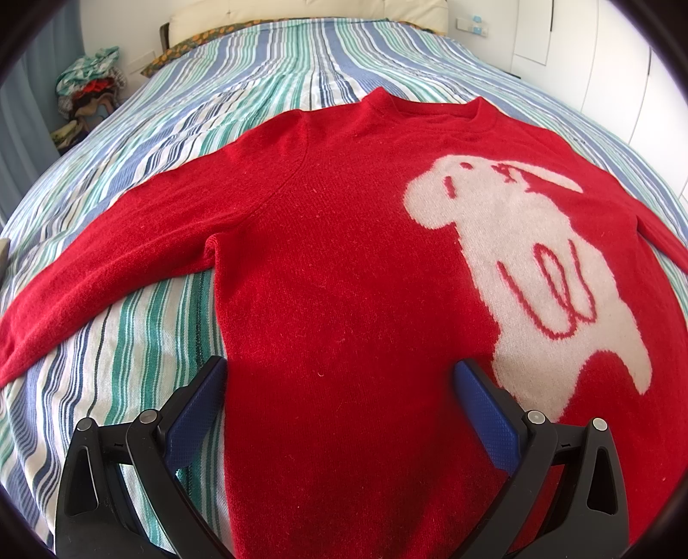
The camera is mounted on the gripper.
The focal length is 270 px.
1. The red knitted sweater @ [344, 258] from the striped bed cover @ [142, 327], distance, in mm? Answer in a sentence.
A string stretched from the red knitted sweater @ [344, 258] to the striped bed cover @ [142, 327] would measure 106 millimetres.
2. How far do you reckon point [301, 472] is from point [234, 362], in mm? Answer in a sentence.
The distance separating point [301, 472] and point [234, 362] is roughly 48 millimetres.
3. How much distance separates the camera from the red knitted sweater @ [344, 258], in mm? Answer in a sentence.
The estimated depth of the red knitted sweater @ [344, 258] from the camera is 119 millimetres.
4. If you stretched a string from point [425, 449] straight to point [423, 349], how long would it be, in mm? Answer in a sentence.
The Euclidean distance from point [425, 449] to point [423, 349] measures 38 millimetres.
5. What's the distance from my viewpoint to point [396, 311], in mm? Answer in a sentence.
The distance between the lens and point [396, 311] is 104 millimetres.
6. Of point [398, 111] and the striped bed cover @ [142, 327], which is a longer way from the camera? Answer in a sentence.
Of point [398, 111] and the striped bed cover @ [142, 327], the more distant from the viewpoint is point [398, 111].
